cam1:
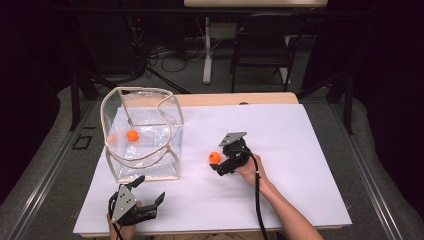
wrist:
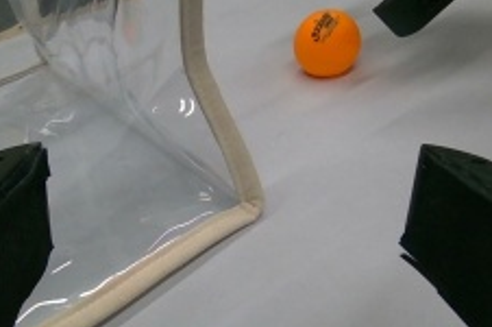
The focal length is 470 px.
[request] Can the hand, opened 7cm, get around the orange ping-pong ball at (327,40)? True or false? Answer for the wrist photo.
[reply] True
